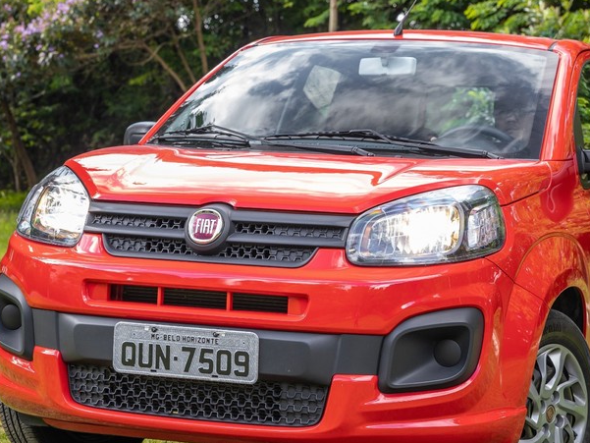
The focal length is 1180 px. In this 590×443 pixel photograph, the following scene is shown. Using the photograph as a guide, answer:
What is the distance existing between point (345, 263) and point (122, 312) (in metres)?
0.69

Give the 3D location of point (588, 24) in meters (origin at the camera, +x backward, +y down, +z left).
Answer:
(-14.71, -2.46, -3.65)

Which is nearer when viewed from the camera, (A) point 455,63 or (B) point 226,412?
(B) point 226,412

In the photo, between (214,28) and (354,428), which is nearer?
(354,428)

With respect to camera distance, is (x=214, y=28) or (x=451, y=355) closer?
(x=451, y=355)

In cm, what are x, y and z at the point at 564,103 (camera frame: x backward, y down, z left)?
(-440, -44, -101)

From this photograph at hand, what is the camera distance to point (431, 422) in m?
3.38

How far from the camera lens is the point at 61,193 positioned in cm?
383

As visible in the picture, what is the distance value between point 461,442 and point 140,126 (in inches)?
86.9

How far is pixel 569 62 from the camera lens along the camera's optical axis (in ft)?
15.3

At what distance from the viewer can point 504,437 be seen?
3.50 metres

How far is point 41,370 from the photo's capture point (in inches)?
144

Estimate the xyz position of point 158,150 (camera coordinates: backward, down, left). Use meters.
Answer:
(-4.17, -0.25, 0.48)

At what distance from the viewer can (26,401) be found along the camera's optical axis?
376 centimetres

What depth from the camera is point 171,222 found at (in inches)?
141

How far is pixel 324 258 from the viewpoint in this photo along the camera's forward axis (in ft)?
11.1

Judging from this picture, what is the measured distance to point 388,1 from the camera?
20458 mm

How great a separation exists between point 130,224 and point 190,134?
1015 millimetres

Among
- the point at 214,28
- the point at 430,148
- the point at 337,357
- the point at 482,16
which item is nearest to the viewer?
the point at 337,357

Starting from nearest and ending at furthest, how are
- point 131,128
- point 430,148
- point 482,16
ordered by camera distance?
point 430,148 → point 131,128 → point 482,16

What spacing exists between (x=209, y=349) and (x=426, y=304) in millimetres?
641

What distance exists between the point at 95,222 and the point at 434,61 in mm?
1618

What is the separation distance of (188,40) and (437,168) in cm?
2175
